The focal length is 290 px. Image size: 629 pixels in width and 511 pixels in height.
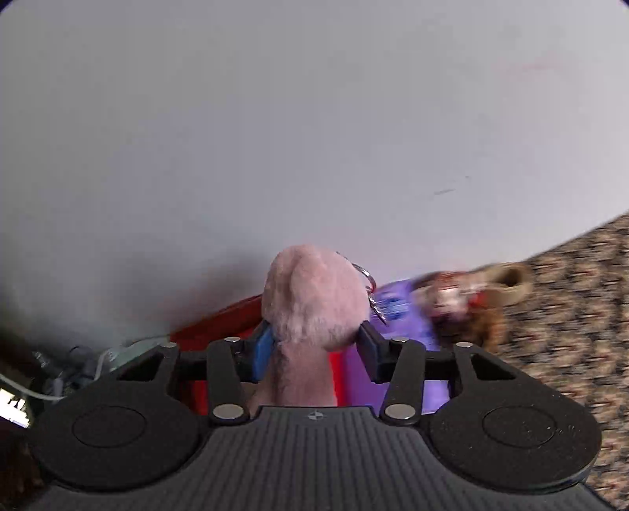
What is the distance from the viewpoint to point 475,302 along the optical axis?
0.267 m

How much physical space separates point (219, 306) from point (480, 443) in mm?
385

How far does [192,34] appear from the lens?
116 mm

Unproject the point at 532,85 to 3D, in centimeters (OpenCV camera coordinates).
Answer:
(13.9, -10.9, 12.2)

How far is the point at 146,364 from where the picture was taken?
0.072 m

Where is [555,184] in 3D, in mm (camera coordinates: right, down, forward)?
(210, -63, 184)

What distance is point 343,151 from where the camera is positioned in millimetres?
185

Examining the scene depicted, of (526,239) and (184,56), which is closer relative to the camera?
(184,56)

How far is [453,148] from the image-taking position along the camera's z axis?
0.174m

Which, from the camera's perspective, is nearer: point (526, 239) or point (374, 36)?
point (374, 36)

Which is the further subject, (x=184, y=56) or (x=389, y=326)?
(x=389, y=326)

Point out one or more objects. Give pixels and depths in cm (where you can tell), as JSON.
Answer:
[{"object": "purple pack", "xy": [398, 319], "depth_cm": 28.9}, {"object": "metal key ring", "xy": [366, 275]}, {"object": "patterned tablecloth", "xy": [571, 315]}, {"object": "red box", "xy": [225, 319], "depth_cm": 39.2}, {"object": "bear", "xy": [315, 291], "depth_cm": 12.1}, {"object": "tape roll", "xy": [508, 283], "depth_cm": 27.1}]

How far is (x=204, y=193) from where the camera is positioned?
222 mm

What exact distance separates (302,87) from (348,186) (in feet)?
0.277

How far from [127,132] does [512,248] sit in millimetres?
369

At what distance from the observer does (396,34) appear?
0.379ft

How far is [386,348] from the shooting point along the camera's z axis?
0.098m

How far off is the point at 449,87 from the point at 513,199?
12.4cm
